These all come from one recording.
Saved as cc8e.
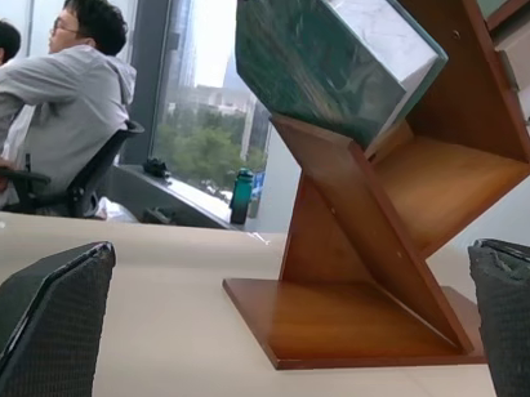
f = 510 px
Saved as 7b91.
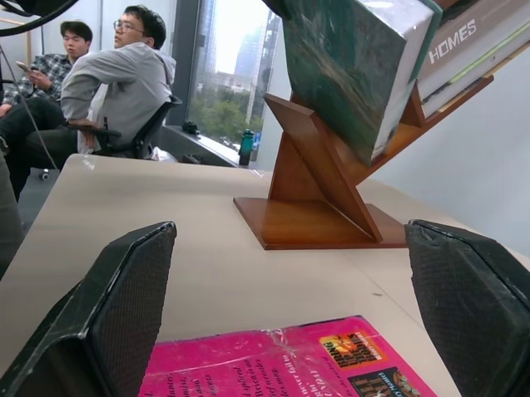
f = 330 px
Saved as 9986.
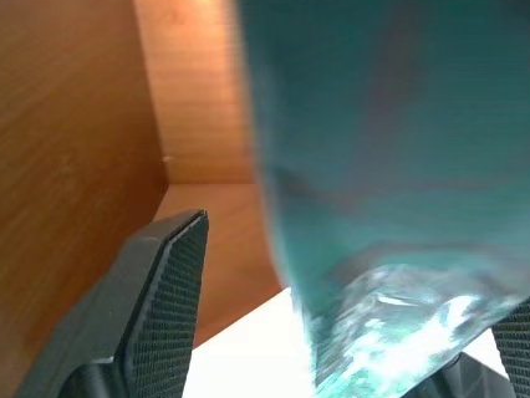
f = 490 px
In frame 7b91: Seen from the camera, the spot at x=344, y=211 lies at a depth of 53 cm.
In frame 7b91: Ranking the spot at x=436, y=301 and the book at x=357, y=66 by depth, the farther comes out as the book at x=357, y=66.
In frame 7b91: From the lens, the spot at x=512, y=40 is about 41 cm away.
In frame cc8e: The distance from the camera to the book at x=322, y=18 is 32 cm.
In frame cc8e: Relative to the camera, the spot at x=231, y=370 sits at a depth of 37 cm.
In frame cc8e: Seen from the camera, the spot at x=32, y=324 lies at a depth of 7 cm.
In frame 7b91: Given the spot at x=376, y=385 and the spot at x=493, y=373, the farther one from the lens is the spot at x=376, y=385.
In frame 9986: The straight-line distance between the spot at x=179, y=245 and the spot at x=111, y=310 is 2 cm.
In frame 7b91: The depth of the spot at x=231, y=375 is 20 cm.
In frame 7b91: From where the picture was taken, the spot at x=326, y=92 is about 36 cm away.
